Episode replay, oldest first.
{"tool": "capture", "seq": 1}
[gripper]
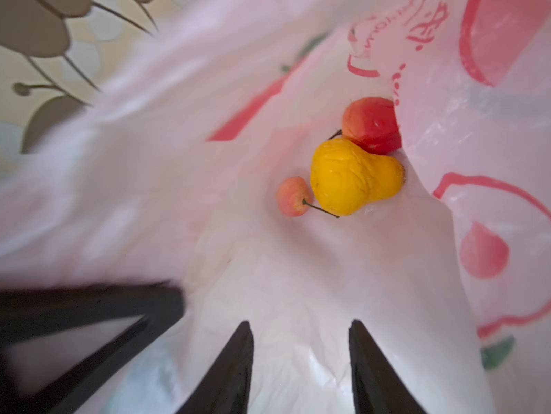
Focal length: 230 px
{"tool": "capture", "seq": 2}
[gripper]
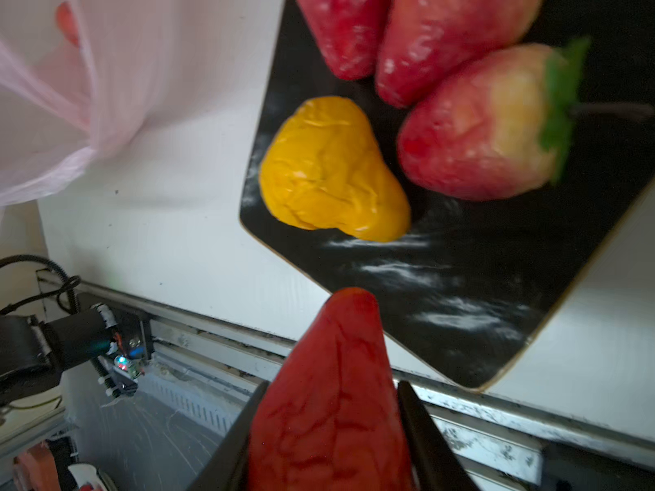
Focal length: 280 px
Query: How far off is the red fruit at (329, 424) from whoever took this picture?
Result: 6.8 cm
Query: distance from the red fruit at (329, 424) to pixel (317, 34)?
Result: 16.2 cm
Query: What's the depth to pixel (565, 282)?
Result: 12.5 cm
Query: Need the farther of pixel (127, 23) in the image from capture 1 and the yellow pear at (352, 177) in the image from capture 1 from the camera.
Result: pixel (127, 23) in the image from capture 1
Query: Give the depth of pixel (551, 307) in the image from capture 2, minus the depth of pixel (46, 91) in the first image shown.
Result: -27.0 cm
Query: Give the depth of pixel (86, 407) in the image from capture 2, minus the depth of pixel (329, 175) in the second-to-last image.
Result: 35.9 cm
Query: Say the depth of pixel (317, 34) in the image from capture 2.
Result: 14.2 cm
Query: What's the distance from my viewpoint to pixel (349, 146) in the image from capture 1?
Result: 19.5 cm
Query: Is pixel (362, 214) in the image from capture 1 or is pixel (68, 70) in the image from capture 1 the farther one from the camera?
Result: pixel (68, 70) in the image from capture 1
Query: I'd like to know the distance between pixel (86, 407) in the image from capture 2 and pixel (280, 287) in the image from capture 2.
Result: 58.8 cm
